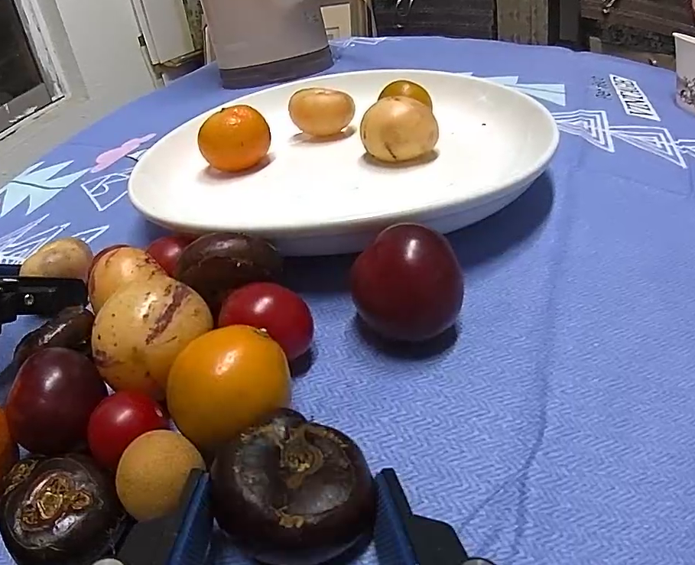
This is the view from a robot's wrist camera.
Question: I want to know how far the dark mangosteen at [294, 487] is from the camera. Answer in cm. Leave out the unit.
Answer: 10.2

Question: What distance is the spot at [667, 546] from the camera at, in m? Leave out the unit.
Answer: 0.094

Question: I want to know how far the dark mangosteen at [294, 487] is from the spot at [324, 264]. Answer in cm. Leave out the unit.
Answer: 12.7

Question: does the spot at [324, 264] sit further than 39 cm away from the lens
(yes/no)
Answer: no

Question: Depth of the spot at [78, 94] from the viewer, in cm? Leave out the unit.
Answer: 130.7

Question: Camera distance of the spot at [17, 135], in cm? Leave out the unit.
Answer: 112.3

